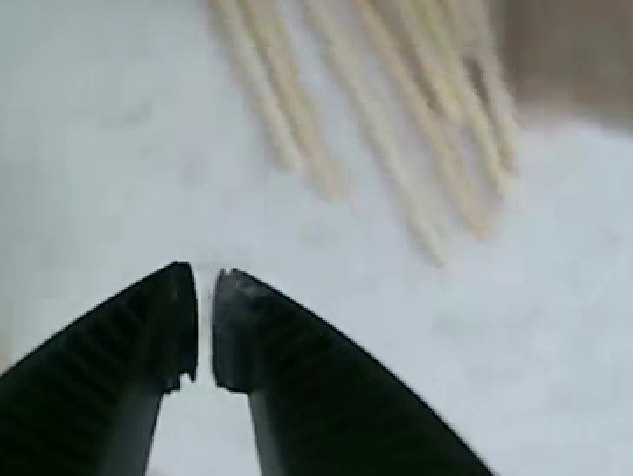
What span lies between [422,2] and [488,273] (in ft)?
0.257

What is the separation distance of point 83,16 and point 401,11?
81 mm

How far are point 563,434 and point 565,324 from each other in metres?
0.036

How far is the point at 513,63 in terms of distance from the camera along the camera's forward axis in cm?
21.3

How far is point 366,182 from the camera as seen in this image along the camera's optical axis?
212 millimetres

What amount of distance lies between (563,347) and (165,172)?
0.424ft

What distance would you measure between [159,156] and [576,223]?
12.0cm

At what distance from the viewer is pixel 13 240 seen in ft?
0.622

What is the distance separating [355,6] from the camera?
0.199m

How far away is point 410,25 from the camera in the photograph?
205 mm

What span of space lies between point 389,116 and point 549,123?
46 mm

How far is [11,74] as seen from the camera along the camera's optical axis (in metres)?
0.180

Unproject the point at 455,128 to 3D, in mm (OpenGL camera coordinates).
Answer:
(37, 30, -215)

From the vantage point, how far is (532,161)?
0.734ft

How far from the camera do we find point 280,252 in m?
0.211

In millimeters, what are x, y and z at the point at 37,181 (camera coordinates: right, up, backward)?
(-68, 14, -188)

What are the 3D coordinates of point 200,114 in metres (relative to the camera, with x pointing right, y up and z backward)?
(-0.029, 0.031, -0.195)

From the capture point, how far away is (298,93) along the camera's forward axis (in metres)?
0.201

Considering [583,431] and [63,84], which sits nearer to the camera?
[63,84]
